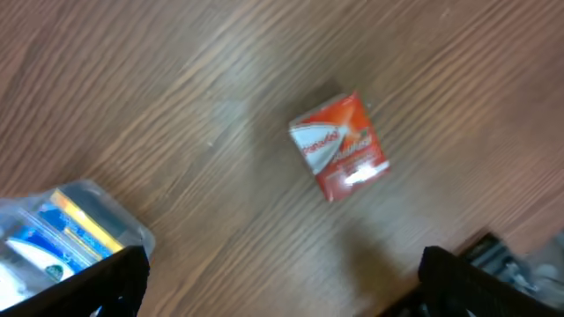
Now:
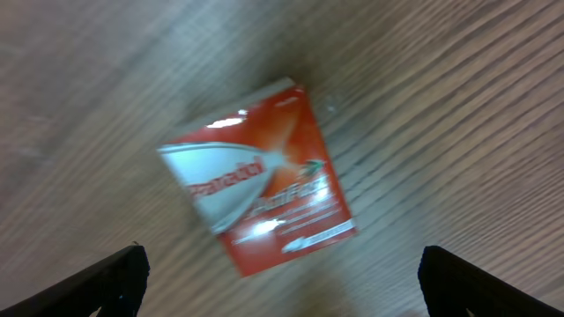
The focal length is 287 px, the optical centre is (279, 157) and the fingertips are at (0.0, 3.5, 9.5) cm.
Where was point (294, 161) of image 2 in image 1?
[354, 130]
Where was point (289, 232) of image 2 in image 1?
[353, 171]
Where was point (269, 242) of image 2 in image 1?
[343, 178]
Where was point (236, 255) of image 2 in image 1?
[326, 187]
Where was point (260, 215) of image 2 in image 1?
[338, 162]
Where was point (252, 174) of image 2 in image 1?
[333, 139]
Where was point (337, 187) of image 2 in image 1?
[377, 143]
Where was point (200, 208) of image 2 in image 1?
[307, 160]
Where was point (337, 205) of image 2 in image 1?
[378, 153]
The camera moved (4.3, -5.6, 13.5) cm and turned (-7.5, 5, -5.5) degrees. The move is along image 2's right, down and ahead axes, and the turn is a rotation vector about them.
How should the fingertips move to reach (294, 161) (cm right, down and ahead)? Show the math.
Same point in image 1: (354, 130)
Lens distortion: small
Without the rotation = (354, 130) rotated by (7.5, -5, 5.5) degrees = (333, 99)
Shift in y = 99 - 161 = -62 px
Pixels from centre = 99 - 157 = -58 px
Depth = (focal length · move down - pixels from centre · move ahead) / shift = (287 · (-5.6) - (-58) · 13.5) / (-62) = (-1607.2 - (-783)) / (-62) = -824.2 / (-62) = 13.3 cm
Right of the camera = (x - centre x) · depth / focal length = (294 - 279) · 13.3 / 287 = 0.7 cm
Down from the camera = (y - centre y) · depth / focal length = (161 - 157) · 13.3 / 287 = 0.2 cm
From the fingertips = (right, down, depth) - fingertips = (0.7, 0.2, 13.3) - (0.0, 3.5, 9.5) = (0.7, -3.3, 3.8) cm
If I closed now, would that point be between the fingertips? no
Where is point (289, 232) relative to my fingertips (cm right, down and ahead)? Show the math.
Same point in image 1: (353, 171)
Lens distortion: small
Without the rotation = (353, 171) rotated by (7.5, -5, 5.5) degrees = (327, 139)
Shift in y = 139 - 232 = -93 px
Pixels from centre = 139 - 157 = -18 px
Depth = (focal length · move down - pixels from centre · move ahead) / shift = (287 · (-5.6) - (-18) · 13.5) / (-93) = (-1607.2 - (-243)) / (-93) = -1364.2 / (-93) = 14.7 cm
Right of the camera = (x - centre x) · depth / focal length = (289 - 279) · 14.7 / 287 = 0.5 cm
Down from the camera = (y - centre y) · depth / focal length = (232 - 157) · 14.7 / 287 = 3.8 cm
From the fingertips = (right, down, depth) - fingertips = (0.5, 3.8, 14.7) - (0.0, 3.5, 9.5) = (0.5, 0.3, 5.2) cm
If I closed now, would that point be between the fingertips? no
